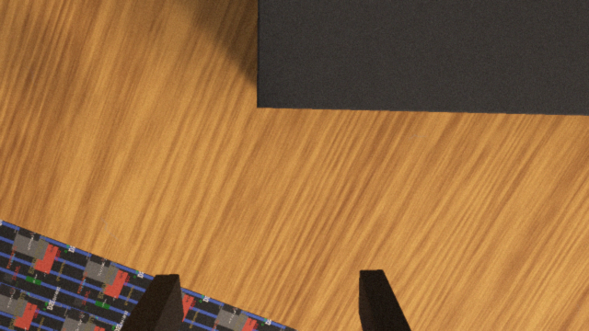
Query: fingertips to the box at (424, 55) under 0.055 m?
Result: No
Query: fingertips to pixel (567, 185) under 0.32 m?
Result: Yes
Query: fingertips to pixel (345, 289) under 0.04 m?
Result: No
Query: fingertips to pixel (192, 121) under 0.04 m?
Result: No
